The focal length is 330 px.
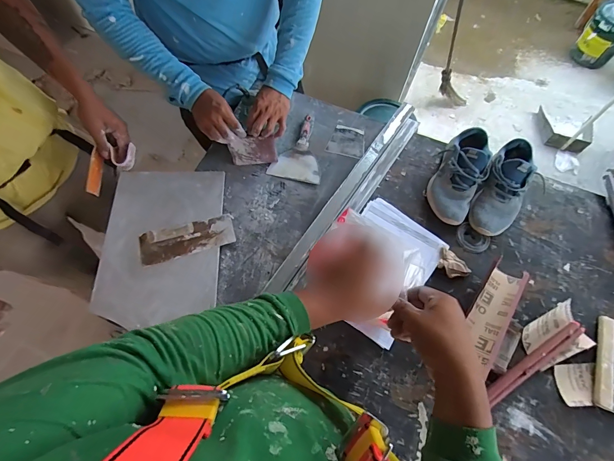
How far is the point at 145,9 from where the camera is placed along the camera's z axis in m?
0.768

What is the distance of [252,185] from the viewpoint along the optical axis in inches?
33.80

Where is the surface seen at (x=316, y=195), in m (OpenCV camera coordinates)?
(0.025, -0.092, 0.856)

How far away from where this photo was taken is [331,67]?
1625 millimetres

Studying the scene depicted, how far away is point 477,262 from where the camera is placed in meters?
0.790

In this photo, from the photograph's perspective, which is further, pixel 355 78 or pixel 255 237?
pixel 355 78

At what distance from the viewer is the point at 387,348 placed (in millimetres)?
704

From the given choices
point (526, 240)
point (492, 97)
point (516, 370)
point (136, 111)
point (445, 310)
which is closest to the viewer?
point (445, 310)

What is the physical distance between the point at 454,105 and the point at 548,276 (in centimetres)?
172.5

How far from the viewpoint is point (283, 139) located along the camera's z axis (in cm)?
90.5

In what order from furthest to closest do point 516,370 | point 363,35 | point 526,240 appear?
point 363,35
point 526,240
point 516,370

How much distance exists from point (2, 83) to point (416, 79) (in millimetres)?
2388

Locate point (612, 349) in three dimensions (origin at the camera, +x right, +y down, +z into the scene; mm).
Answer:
(643, 249, 696)

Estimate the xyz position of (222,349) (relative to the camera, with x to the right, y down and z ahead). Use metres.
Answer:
(-0.099, 0.139, 0.386)

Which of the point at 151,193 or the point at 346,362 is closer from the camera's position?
the point at 346,362

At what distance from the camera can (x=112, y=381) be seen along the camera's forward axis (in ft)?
0.931

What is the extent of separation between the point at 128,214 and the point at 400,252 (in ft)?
2.052

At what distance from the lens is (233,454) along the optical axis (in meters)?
0.276

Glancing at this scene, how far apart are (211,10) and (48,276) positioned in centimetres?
78.8

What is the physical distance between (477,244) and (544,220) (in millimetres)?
199

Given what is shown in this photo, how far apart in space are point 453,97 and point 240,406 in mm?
2267

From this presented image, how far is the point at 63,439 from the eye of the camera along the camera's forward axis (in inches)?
8.58

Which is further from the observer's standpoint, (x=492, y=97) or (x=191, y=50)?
(x=492, y=97)
